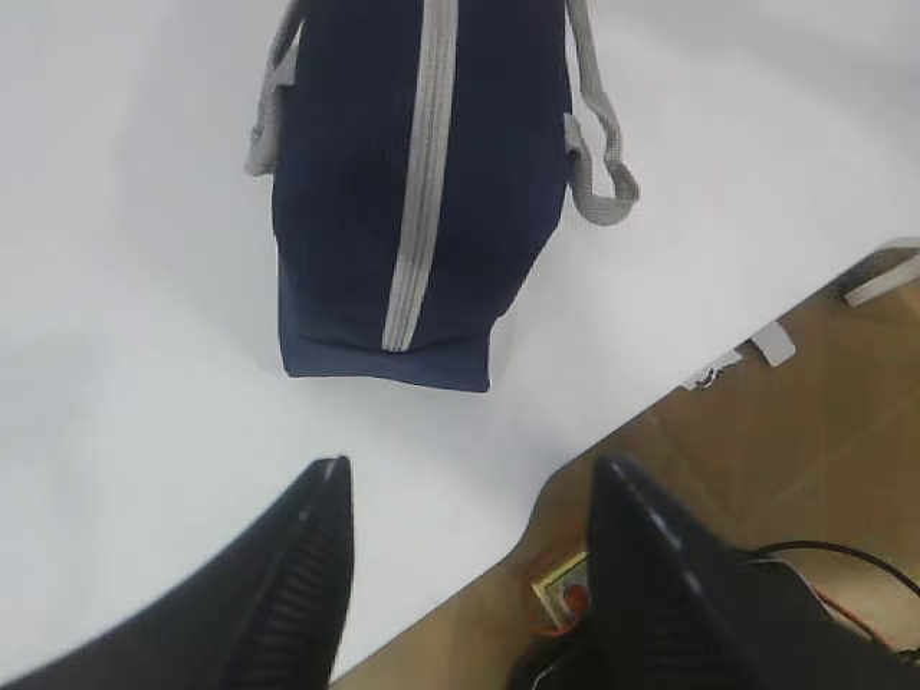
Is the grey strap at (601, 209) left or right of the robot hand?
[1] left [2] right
[2] right
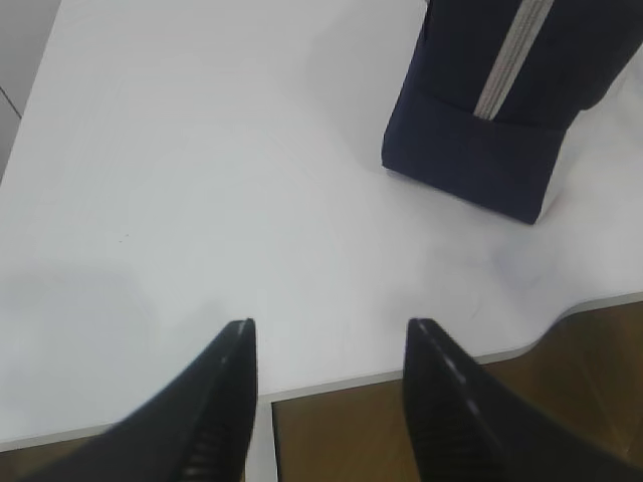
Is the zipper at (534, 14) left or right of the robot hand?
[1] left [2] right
[2] right
